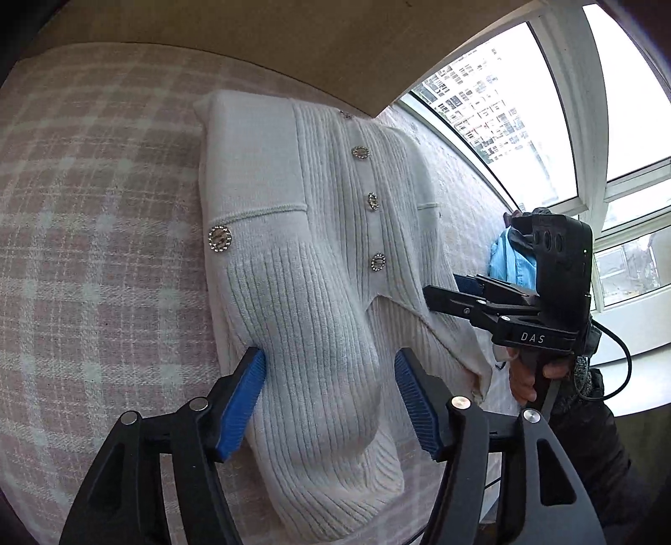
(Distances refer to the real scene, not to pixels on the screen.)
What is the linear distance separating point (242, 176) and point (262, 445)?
14.0 cm

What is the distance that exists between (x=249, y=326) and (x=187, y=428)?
6.1 cm

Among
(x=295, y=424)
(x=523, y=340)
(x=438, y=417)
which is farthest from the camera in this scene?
(x=523, y=340)

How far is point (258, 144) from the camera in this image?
13.2cm

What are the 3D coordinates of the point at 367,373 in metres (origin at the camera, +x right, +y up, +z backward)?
(0.019, -0.048, -0.131)

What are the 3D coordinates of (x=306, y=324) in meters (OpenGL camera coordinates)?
(-0.012, -0.019, -0.121)

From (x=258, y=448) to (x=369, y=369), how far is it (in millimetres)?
72

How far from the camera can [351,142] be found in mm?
170

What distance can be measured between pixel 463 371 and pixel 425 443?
124 millimetres

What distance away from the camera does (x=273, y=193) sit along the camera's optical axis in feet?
0.43

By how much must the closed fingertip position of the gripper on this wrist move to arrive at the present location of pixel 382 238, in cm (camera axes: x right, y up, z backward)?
(3.5, 6.6, -4.0)

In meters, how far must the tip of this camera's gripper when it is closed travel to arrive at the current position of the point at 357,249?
0.07

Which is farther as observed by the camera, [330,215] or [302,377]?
[330,215]

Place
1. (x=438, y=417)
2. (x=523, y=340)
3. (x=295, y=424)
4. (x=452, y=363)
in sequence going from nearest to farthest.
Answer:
(x=438, y=417)
(x=295, y=424)
(x=523, y=340)
(x=452, y=363)

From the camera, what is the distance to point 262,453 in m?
0.10

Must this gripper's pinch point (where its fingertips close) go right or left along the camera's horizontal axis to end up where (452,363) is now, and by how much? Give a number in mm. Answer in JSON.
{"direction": "right", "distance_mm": 92}

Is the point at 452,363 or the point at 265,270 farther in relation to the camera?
the point at 452,363

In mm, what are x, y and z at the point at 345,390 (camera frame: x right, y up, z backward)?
(7, -54, -124)

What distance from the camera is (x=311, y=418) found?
115 mm

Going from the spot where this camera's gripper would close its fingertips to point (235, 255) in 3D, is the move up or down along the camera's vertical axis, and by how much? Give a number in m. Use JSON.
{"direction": "up", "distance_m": 0.049}

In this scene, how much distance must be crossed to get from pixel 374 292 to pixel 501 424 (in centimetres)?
11.5

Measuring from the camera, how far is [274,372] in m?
0.12

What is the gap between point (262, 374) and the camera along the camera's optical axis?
0.369 ft

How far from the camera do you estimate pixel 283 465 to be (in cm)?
10.6

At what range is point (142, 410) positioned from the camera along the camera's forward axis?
0.329 feet

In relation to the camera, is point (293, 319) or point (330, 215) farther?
point (330, 215)
